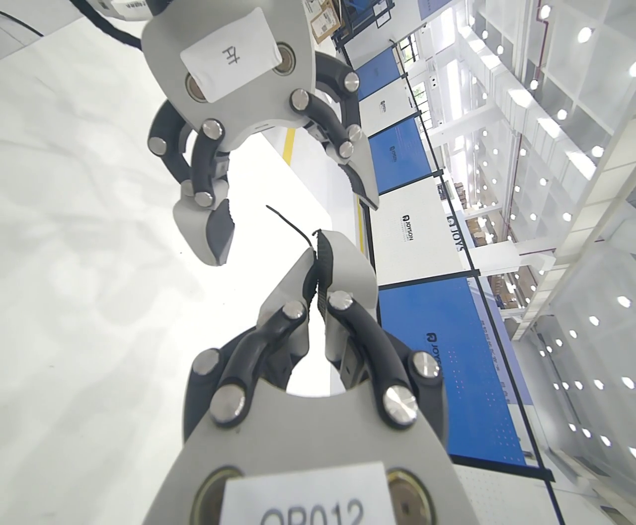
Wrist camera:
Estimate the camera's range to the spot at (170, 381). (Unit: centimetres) 24.0 centimetres.
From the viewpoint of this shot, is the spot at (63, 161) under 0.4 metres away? Yes.
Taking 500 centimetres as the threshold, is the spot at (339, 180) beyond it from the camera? No.
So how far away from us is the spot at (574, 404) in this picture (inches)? 216.4 inches.
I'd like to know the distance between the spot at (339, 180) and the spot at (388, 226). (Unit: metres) 0.839 metres.
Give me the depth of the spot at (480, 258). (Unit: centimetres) 546.1 centimetres.
